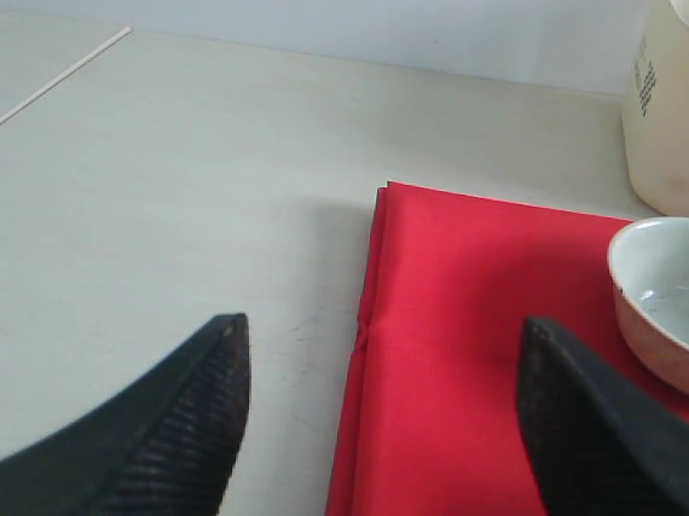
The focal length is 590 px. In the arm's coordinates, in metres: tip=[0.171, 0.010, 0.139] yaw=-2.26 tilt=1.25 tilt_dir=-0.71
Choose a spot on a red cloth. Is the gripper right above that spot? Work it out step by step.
Red cloth: at (461, 265)
Where the gripper would land: below the picture
Offset right in the picture ≈ 0.059 m
Offset up in the picture ≈ 0.195 m
Picture right, in the arm's axes = (cos(yaw), sin(yaw)) = (cos(-2.26), sin(-2.26)) = (-0.636, -0.772)
Picture up, in the arm's axes = (-sin(yaw), cos(yaw)) = (0.772, -0.636)
Move = offset right × picture right + offset up × picture up = 0.059 × (-0.636, -0.772) + 0.195 × (0.772, -0.636) = (0.113, -0.170) m
Goal = tip + move = (0.171, 0.010) + (0.113, -0.170) = (0.284, -0.160) m
Distance to move = √(0.113² + (-0.170)²) = 0.204 m
Lined up (within 0.02 m)? 0.204 ≥ 0.02, so no
